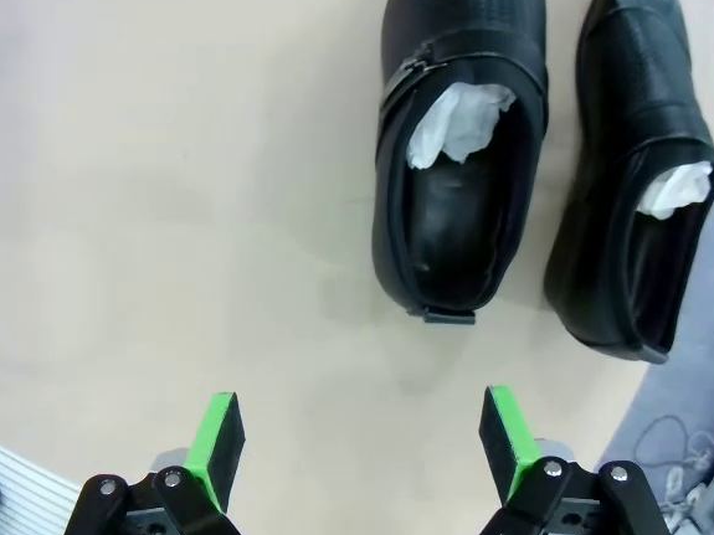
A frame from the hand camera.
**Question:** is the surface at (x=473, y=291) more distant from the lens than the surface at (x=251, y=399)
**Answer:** No

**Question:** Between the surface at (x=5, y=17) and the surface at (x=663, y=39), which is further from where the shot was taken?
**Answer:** The surface at (x=5, y=17)

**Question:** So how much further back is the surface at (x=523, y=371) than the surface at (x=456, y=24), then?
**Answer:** 118mm

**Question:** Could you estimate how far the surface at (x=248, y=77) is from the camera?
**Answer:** 261mm

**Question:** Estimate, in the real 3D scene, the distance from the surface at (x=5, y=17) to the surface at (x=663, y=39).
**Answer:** 475mm

